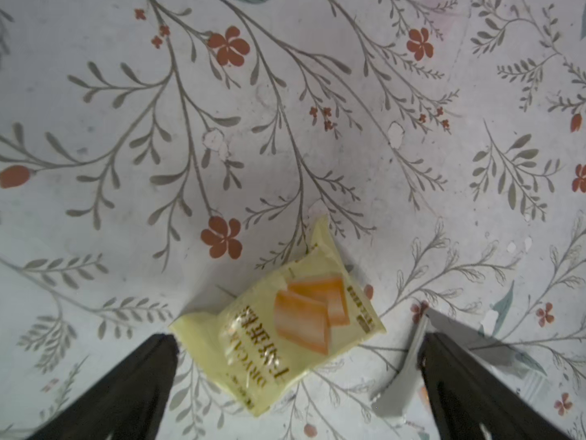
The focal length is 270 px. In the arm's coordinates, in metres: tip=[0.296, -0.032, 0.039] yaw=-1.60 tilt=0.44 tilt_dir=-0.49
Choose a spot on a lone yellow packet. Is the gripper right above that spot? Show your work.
Lone yellow packet: at (284, 328)
Going straight down, the gripper lands at: (299, 326)
Error right in the picture: about -0.006 m
Error up in the picture: about 0.000 m
Picture right, in the arm's axes = (cos(yaw), sin(yaw)) = (cos(-1.60), sin(-1.60)) = (-0.029, -1.000)
Picture up, in the arm's axes = (-sin(yaw), cos(yaw)) = (1.000, -0.029)
Move = error right * picture right + error up * picture up = -0.006 * (-0.029, -1.000) + 0.000 * (1.000, -0.029) = (0.000, 0.006) m
Goal = tip + move = (0.296, -0.032) + (0.000, 0.006) = (0.296, -0.026) m
Distance to move = sqrt(0.000^2 + 0.006^2) = 0.006 m
Lined up (within 0.02 m)? 0.006 < 0.02, so yes
